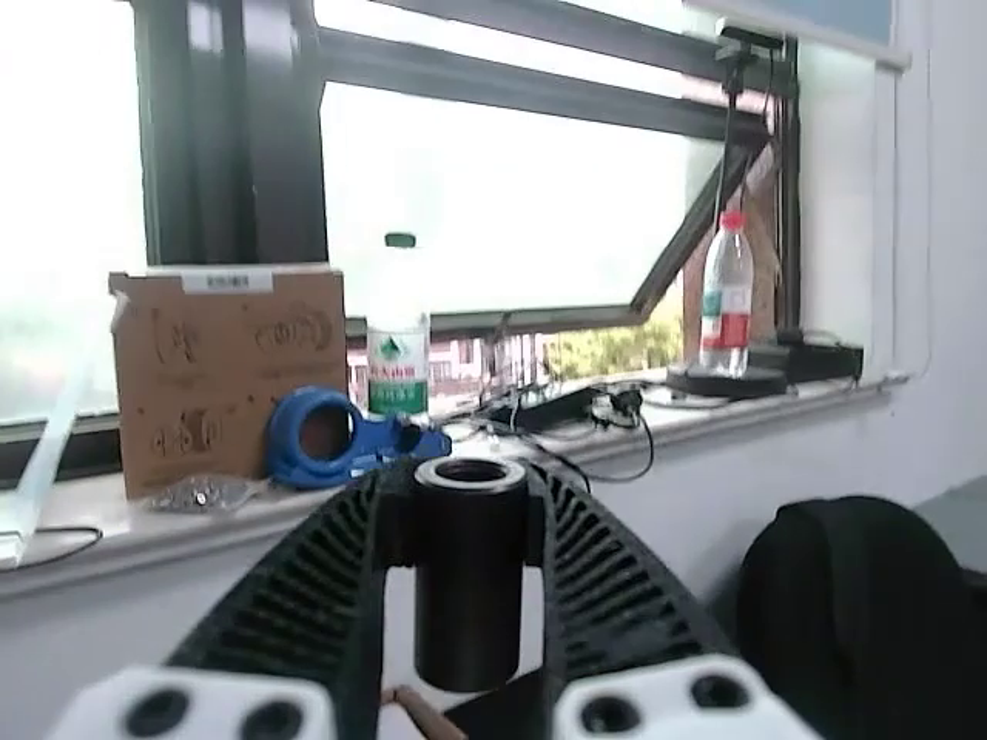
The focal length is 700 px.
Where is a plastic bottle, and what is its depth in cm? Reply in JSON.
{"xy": [728, 276], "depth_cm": 87.5}
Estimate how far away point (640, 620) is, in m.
0.088
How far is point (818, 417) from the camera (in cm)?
104.7
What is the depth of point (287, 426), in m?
0.644
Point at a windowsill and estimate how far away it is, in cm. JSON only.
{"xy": [139, 538], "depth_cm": 52.8}
